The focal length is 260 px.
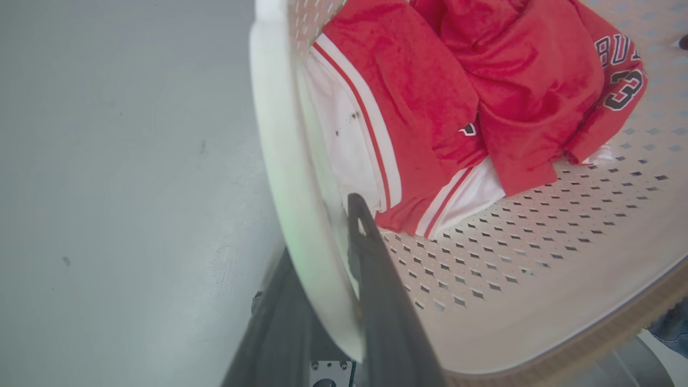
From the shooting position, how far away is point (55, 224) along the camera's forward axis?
1.141ft

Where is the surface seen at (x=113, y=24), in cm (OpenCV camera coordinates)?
(-31.5, -22.2, 34.1)

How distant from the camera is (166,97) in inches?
14.11

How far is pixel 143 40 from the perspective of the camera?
34.8 cm

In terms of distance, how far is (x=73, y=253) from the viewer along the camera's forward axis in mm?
353

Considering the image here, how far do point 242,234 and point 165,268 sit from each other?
5.36 inches

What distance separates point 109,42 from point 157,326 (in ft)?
1.277

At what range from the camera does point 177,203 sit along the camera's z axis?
1.209 ft

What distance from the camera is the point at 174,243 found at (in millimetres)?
366

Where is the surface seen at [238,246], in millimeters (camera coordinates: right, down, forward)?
(-133, 77, 334)

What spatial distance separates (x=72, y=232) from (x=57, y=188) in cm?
6.5

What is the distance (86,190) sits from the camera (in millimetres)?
351

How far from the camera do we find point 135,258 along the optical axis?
14.27 inches

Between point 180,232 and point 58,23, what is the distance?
332 millimetres

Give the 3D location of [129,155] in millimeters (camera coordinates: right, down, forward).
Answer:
(-297, -43, 356)

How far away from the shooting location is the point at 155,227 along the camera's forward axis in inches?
14.41

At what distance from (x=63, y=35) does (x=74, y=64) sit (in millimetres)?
43

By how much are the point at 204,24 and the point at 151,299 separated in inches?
15.23
